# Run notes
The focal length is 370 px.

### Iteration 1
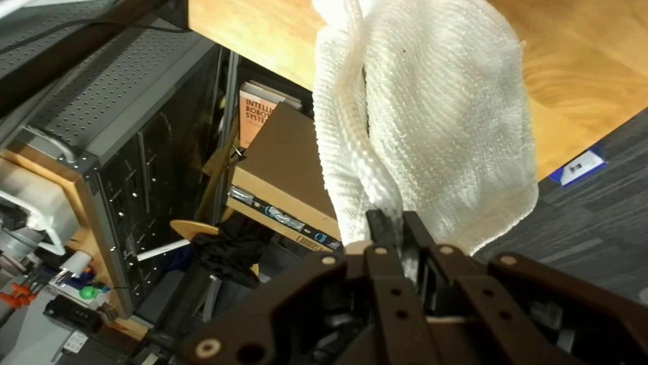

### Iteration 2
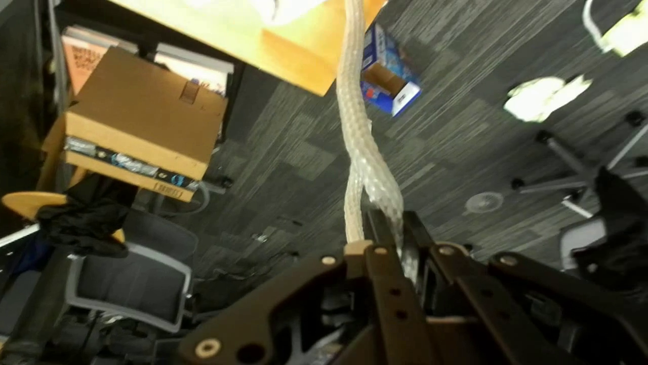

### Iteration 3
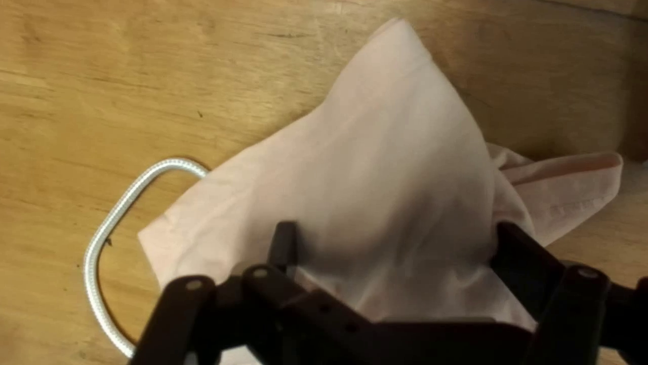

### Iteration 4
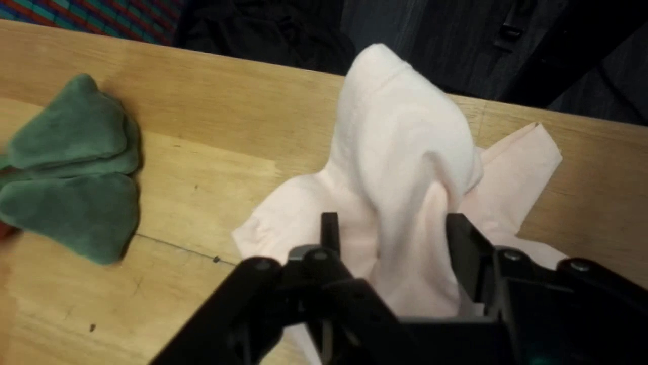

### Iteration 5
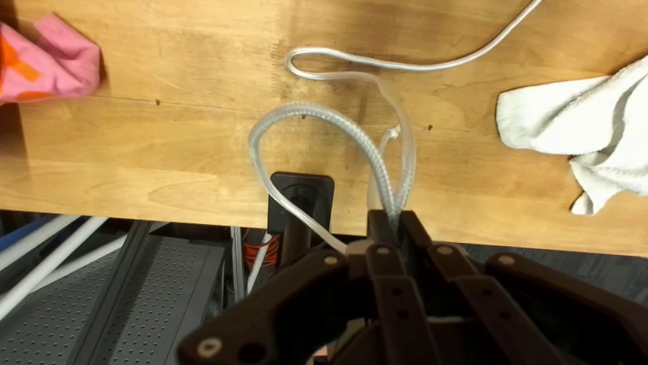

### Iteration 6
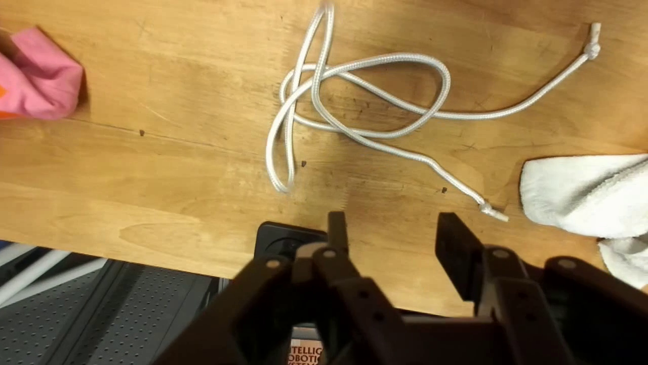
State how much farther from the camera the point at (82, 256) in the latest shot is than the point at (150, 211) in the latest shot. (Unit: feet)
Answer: 2.5 feet
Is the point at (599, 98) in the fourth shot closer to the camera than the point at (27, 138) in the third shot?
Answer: no
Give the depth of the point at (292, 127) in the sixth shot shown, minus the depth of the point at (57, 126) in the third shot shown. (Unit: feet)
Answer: 0.4 feet
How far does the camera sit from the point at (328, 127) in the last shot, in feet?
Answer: 1.1 feet
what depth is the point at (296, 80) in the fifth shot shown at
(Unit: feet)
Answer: 1.3 feet
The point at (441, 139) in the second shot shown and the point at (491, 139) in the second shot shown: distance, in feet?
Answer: 0.9 feet
